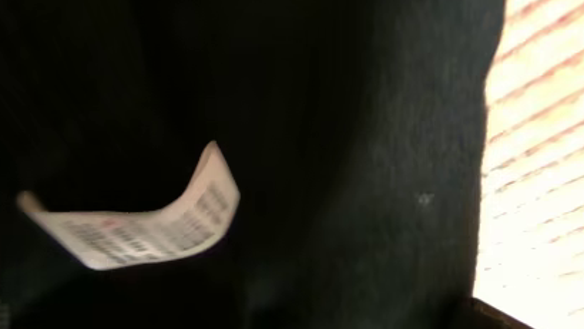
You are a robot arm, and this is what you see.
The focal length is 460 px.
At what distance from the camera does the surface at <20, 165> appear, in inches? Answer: 4.3
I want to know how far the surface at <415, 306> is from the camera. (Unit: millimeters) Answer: 118
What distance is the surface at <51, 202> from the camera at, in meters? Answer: 0.113
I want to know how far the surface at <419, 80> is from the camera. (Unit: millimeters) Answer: 103
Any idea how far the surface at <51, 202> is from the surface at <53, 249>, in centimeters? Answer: 1.5
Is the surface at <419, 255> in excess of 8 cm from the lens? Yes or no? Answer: Yes
